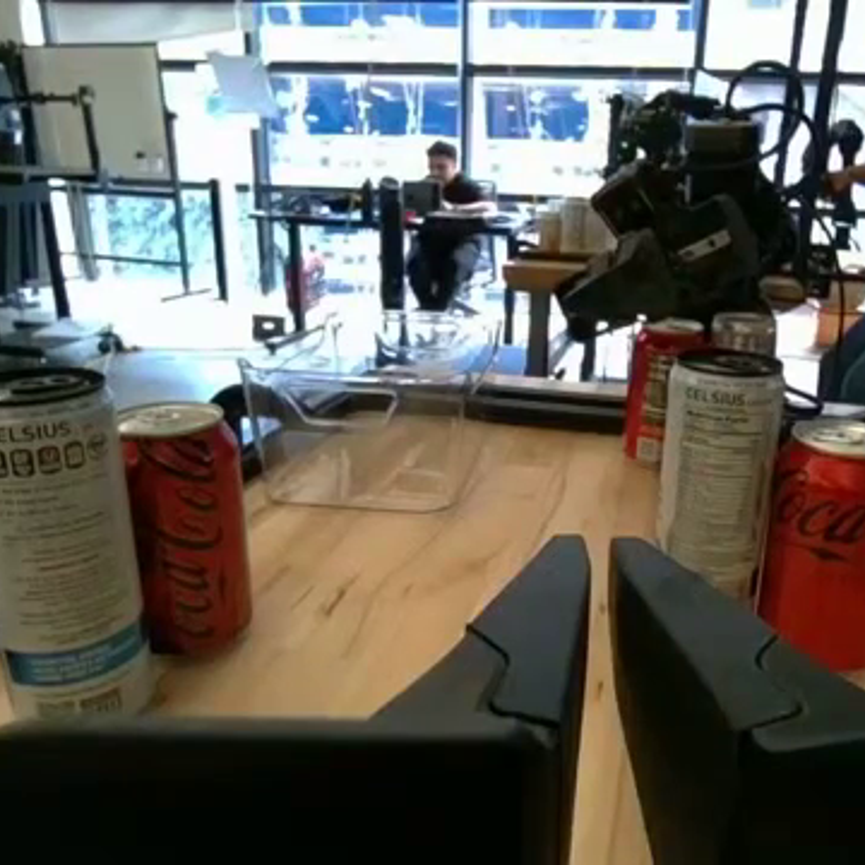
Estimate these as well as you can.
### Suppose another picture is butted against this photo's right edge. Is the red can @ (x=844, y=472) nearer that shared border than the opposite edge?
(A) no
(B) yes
B

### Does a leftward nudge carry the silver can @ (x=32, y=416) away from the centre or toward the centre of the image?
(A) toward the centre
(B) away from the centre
B

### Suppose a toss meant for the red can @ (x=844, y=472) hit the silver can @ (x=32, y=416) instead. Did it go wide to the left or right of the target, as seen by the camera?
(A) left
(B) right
A

